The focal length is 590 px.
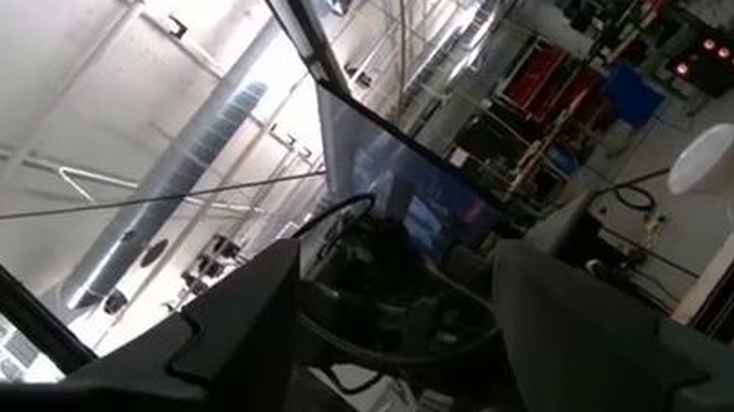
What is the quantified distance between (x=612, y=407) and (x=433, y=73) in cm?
536.7

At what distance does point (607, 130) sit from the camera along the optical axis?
5148 mm

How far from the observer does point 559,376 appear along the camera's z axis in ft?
0.274

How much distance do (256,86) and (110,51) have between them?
3.220 ft

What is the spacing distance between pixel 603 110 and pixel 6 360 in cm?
471.4

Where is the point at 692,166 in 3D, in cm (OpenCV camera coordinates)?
(34.6, -4.3, 64.2)

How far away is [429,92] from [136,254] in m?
2.868

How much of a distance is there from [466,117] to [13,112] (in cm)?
360.4

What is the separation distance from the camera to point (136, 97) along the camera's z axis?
11.355 feet

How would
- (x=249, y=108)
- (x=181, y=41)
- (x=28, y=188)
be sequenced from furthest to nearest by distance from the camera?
(x=249, y=108)
(x=181, y=41)
(x=28, y=188)

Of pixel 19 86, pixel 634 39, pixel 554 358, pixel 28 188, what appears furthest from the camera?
pixel 634 39

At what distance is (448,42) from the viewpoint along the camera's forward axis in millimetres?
5268

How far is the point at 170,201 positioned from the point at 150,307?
1.518 metres

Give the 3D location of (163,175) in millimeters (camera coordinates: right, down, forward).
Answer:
(-1263, -189, 3619)

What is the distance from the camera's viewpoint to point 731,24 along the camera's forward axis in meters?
4.575

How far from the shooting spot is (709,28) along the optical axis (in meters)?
4.283

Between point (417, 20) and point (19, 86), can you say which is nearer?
point (19, 86)

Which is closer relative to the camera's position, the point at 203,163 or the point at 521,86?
the point at 203,163

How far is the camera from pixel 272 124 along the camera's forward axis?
4.820m

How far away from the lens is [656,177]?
4355mm

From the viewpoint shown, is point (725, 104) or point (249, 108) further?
point (725, 104)

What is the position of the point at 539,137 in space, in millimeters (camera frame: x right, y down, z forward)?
(1439, -581, 5007)

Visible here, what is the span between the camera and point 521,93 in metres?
5.108
